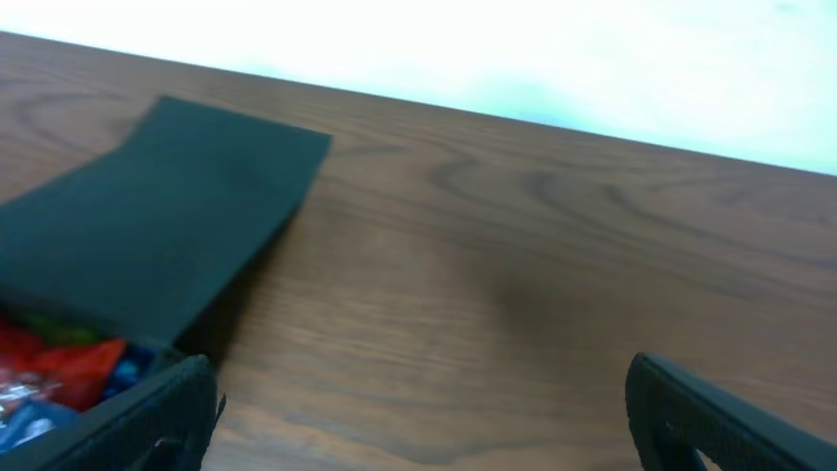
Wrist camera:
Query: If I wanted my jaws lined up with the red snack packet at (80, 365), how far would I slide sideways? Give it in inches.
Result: left: 8.7 inches
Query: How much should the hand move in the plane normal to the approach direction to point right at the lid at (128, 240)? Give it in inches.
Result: left: 8.8 inches; down: 2.7 inches
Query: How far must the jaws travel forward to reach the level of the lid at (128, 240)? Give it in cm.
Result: ~22.3 centimetres
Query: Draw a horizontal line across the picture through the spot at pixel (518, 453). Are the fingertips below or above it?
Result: above
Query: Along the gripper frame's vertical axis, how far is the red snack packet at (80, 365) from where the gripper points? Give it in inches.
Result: down: 4.8 inches
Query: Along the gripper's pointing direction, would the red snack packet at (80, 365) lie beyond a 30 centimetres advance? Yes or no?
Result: no
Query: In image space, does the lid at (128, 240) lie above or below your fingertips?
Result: above
